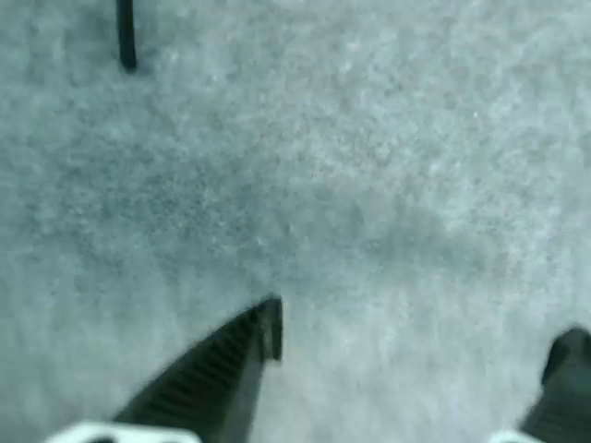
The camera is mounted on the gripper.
how far apart the surface at (576, 309) and the surface at (235, 121)
I need it in cm. Tell me briefly.
Answer:
Roughly 12.9cm.
Less than 8cm from the camera: is that where the surface at (54, 317) is?
Answer:
no
does the surface at (576, 309) sit further than 5.9cm away from the lens
Answer:
yes
Give me the depth of the surface at (492, 39). I need it in cm. Tell me briefly.
Answer:
Maybe 12.9cm.
Guess how far the surface at (235, 121) is from the lens. I need it in cm. Tell me briefly.
Answer:
12.6cm from the camera.
